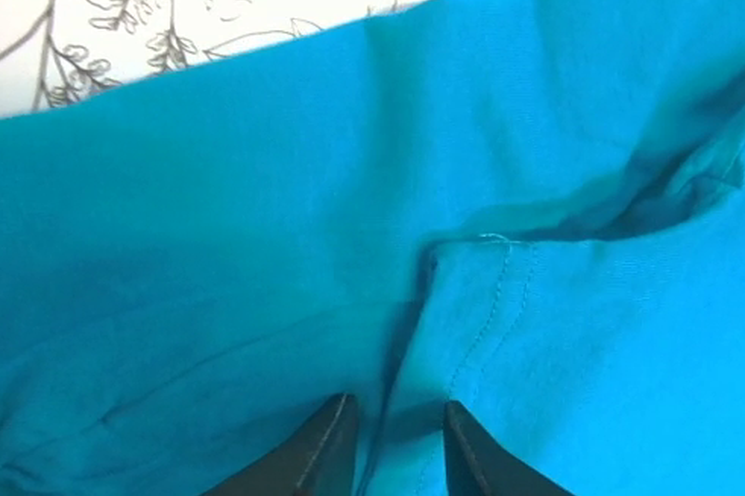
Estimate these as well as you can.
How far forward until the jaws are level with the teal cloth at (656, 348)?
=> About 3.4 centimetres.
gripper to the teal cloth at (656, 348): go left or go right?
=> My answer: right.
